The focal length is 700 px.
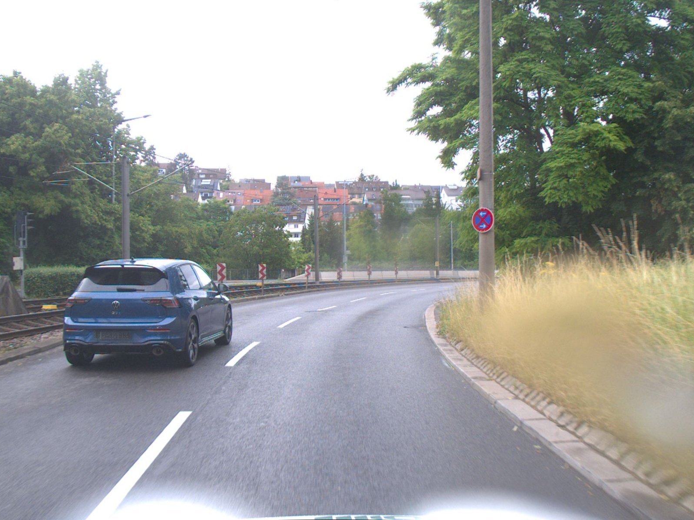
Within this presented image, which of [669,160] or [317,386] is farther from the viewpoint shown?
[669,160]

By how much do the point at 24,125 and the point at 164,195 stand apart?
16910 mm

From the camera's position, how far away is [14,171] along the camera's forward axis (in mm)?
43145

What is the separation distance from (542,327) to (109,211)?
44905mm

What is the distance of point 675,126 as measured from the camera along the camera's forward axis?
23.7m

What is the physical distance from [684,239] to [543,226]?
4735 millimetres

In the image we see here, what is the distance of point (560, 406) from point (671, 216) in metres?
18.3

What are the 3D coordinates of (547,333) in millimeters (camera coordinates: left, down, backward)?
(-2176, 758, -7653)

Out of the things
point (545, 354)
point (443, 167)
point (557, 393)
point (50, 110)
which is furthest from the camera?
point (50, 110)

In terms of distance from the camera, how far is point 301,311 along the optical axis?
815 inches

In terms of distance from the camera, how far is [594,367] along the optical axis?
256 inches

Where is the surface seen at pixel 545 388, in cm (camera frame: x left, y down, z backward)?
(-203, 125, -720)

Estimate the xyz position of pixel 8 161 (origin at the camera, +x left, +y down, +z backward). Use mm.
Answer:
(23640, -6537, -48418)

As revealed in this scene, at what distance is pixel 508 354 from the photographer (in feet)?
27.7

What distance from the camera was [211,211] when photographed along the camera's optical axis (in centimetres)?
7618

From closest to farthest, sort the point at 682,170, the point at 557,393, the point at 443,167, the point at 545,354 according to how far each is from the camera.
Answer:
the point at 557,393, the point at 545,354, the point at 682,170, the point at 443,167

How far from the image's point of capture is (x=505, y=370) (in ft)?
28.4

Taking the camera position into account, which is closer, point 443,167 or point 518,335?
point 518,335

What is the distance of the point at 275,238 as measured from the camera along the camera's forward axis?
2773 inches

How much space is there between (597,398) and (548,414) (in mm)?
676

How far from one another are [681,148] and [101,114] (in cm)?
3861

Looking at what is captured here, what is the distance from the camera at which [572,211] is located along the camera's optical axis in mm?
25559

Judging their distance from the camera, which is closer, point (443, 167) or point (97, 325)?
point (97, 325)
